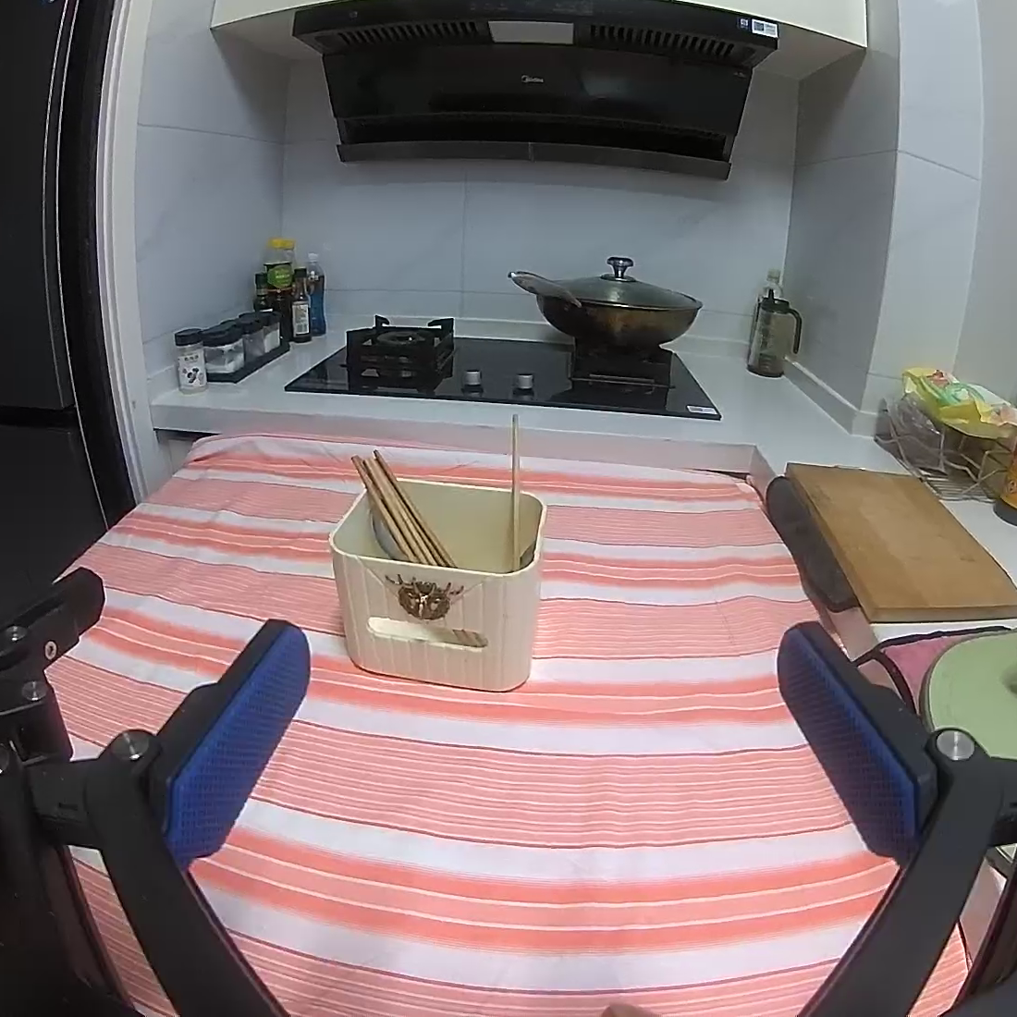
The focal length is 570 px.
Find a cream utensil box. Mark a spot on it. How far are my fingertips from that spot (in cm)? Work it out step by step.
Where the fingertips would meet: pixel (546, 610), depth ≈ 12.9 cm
Cream utensil box: pixel (460, 626), depth ≈ 41.1 cm
Ahead = object depth - fingertip depth = 41.1 - 12.9 = 28.2 cm
Right of the fingertips ≈ -6.2 cm
Down from the fingertips ≈ 9.3 cm
Straight-line distance = sqrt(ahead^2 + right^2 + down^2) = sqrt(28.2^2 + (-6.2)^2 + 9.3^2) = 30.3 cm
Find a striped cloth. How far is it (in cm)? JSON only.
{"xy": [631, 827], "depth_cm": 32.5}
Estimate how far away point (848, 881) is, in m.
0.260
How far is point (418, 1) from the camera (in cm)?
74.5
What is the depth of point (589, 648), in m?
0.493
